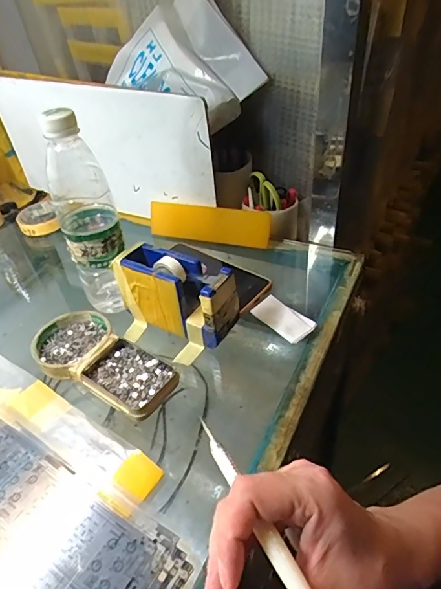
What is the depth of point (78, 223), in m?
0.41
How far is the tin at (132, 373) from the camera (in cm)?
40.3
